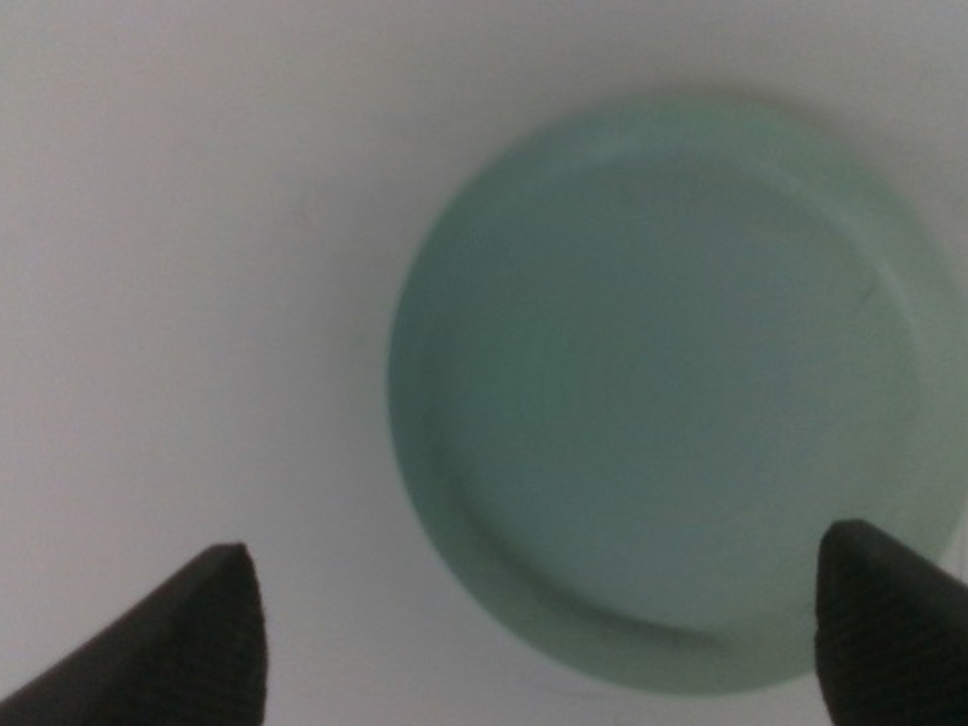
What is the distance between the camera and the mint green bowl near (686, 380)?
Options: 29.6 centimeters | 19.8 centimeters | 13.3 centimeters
29.6 centimeters
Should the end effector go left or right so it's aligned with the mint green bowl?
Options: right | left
right
